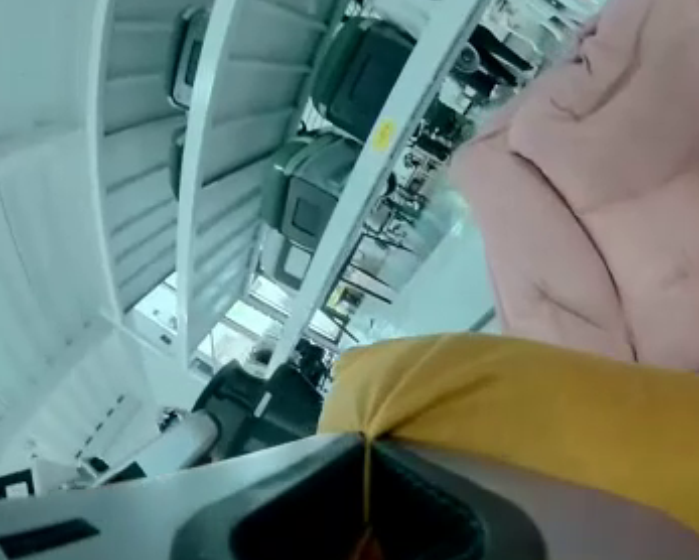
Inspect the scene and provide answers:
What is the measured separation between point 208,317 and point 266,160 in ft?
2.64

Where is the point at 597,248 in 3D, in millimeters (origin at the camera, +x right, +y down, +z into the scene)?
(405, -55, 407)

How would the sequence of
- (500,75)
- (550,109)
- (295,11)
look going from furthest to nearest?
(500,75) > (295,11) > (550,109)

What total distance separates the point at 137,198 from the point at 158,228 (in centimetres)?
28.5

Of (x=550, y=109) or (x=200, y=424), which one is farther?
(x=550, y=109)

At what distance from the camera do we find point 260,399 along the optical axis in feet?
2.75

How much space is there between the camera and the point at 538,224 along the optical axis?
443 millimetres

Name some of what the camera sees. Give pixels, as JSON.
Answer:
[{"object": "yellow cloth", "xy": [615, 436]}]

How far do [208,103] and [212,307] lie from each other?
1046 millimetres

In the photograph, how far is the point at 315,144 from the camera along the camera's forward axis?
0.78 meters

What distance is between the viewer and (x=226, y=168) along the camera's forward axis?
3.031 ft

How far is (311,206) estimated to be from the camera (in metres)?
0.82

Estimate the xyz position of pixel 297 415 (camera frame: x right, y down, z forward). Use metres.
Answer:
(-0.174, 0.440, 0.930)

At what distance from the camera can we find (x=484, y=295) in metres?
0.71

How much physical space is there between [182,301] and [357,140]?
0.84 m

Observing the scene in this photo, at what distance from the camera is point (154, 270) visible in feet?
5.04

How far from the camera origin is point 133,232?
1.22m

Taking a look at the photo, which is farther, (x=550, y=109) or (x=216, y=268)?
(x=216, y=268)
